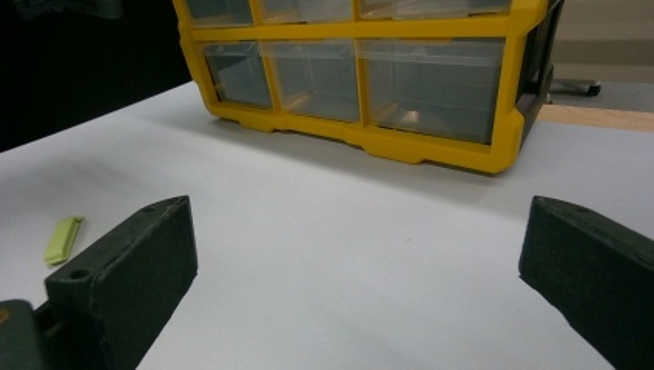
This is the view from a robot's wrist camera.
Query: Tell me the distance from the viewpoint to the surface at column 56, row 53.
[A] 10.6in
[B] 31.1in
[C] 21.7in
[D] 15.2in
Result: [B] 31.1in
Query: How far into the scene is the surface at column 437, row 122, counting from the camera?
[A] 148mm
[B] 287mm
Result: [B] 287mm
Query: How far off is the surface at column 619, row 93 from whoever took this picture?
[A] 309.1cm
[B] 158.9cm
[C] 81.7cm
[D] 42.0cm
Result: [B] 158.9cm
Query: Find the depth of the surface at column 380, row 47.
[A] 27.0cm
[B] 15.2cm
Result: [A] 27.0cm
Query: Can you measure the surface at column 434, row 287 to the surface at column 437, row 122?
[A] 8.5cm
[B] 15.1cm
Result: [B] 15.1cm
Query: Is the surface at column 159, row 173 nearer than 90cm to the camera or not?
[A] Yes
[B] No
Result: [A] Yes
